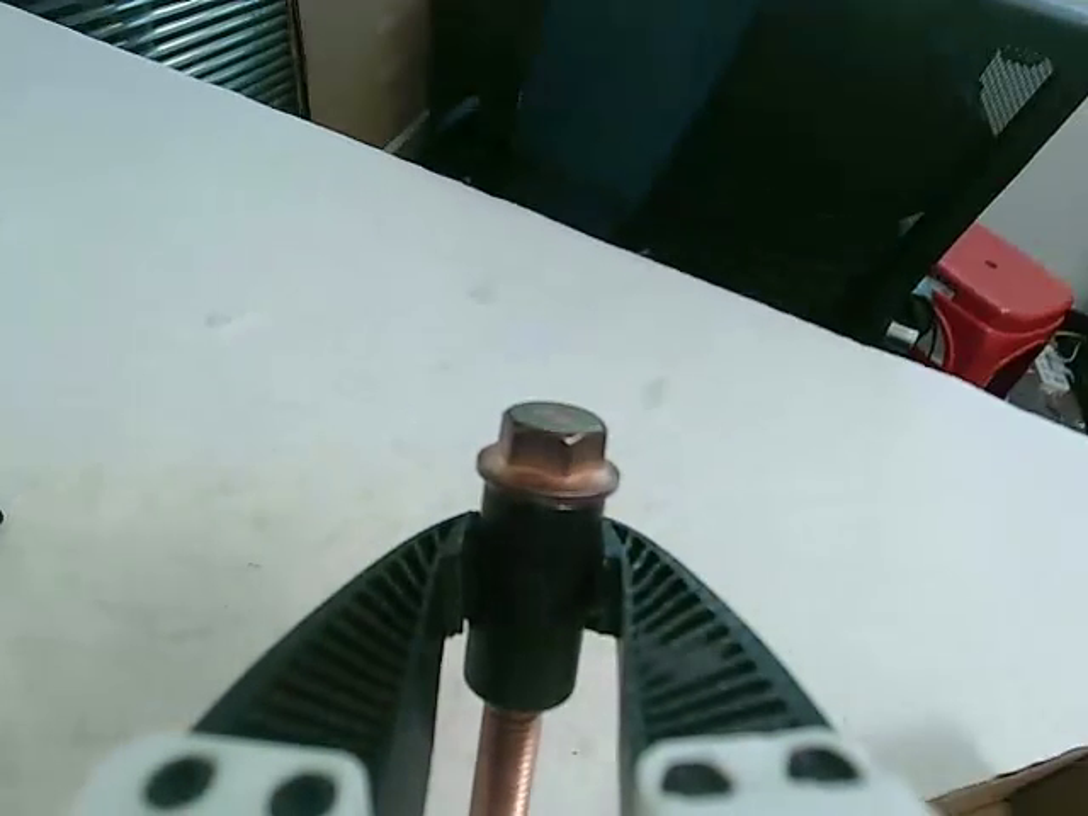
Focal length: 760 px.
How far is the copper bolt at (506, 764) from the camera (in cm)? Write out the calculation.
Real span ≈ 1.0 cm
Endpoints: (476, 760), (533, 768)
Apparent span = sqrt((533 - 476)^2 + (768 - 760)^2) = 58 px
Depth = focal length * real span / apparent span = 760 * 1.0 / 58 = 13.1 cm
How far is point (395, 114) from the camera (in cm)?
186.4
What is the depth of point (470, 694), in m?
0.28
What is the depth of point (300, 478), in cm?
32.6
